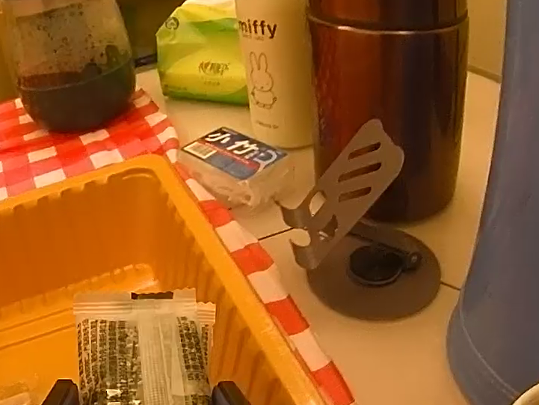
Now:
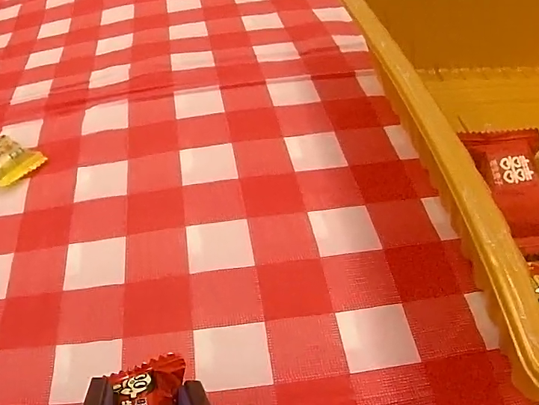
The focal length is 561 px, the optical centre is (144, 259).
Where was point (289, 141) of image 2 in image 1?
out of view
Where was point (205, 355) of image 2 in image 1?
out of view
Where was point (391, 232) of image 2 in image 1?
out of view
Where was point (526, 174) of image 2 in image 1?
out of view
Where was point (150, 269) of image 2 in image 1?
out of view
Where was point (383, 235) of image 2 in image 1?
out of view
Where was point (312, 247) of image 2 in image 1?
out of view
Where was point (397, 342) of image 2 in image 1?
out of view
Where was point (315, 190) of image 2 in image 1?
out of view
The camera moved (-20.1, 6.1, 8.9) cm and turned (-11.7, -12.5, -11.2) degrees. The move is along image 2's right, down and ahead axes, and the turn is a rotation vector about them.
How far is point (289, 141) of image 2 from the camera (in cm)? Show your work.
Match in image 1: out of view, so can't triangulate
Estimated depth: about 27.7 cm
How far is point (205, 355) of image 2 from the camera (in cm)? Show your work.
Match in image 1: out of view, so can't triangulate
Estimated depth: about 20.4 cm
